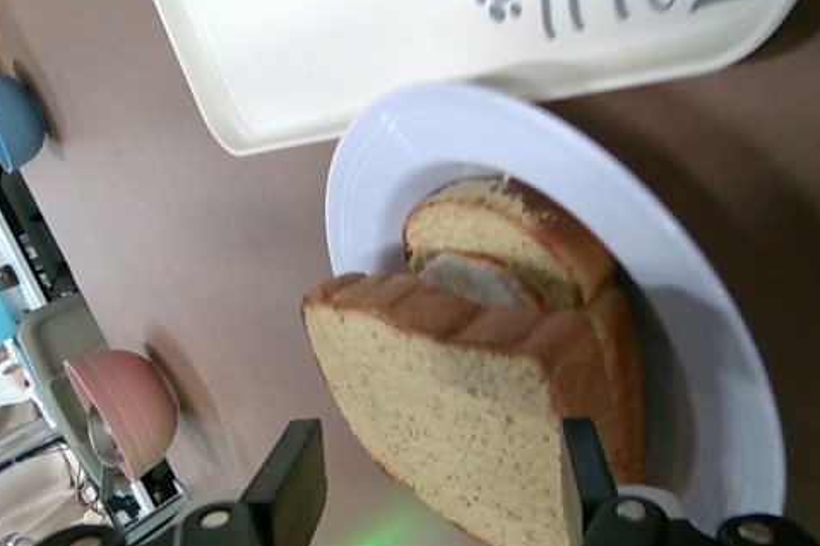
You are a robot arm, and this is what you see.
TCP lateral offset to the plate at (714, 451) (mm; use signs: + is right) ... 81
the plate at (714, 451) distance from viewpoint (mm) ... 200
